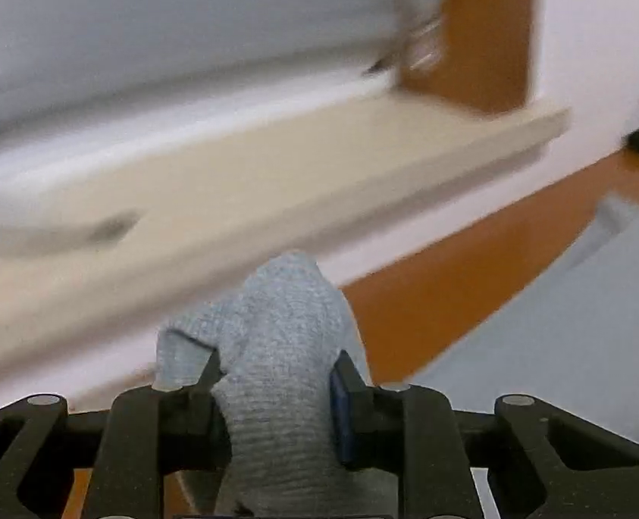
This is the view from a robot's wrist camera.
> How far away from the viewer does the wooden worktop located at (459, 282) sit in centimeters? Answer in a sentence.
The depth is 48.0 cm.
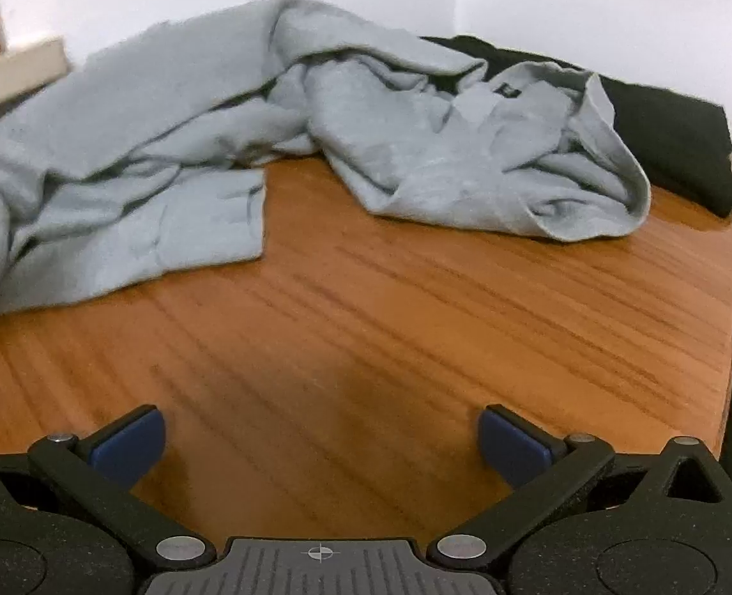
> How far away from the viewer does the crumpled light grey garment located at (197, 149) sit in centimeters? Answer in a sentence.
The depth is 25.8 cm.
